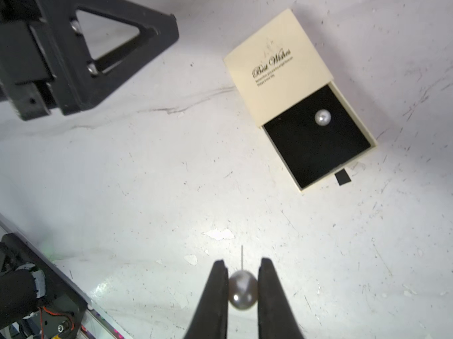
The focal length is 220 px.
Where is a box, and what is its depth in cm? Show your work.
Position in the image: (281, 75)
Edges: (252, 35), (340, 169)
Size in pixels = sqrt((340 - 252)^2 + (169 - 35)^2) = 160 px
Physical size ≈ 14.6 cm
Depth = focal length * physical size / size in pixels = 220 * 14.6 / 160 = 20.1 cm
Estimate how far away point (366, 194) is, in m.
0.21
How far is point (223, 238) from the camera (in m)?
0.26
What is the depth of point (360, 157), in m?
0.19
